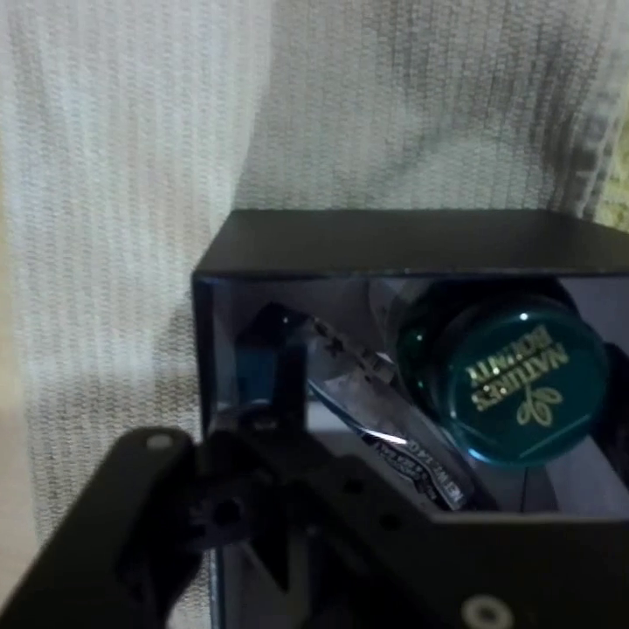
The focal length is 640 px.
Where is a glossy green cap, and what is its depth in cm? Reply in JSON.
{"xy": [521, 381], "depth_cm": 14.2}
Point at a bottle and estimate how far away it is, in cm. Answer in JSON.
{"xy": [493, 348], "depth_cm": 14.1}
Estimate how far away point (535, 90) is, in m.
0.219
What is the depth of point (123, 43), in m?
0.212
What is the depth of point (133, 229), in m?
0.231
